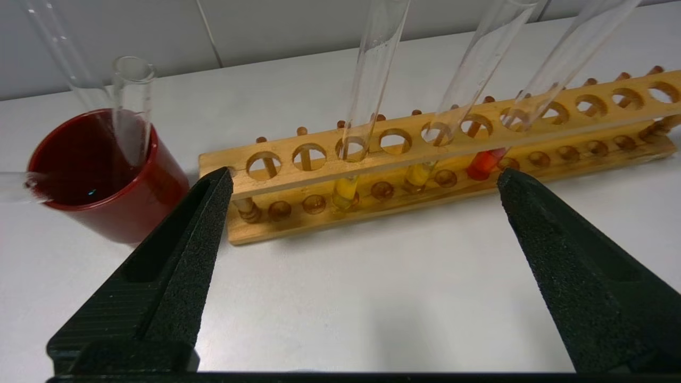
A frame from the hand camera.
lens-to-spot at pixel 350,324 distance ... 259 millimetres.
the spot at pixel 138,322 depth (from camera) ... 66 millimetres.
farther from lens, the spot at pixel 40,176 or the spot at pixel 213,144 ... The spot at pixel 213,144.
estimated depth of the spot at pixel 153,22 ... 339 millimetres.
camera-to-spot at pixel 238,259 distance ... 284 millimetres.
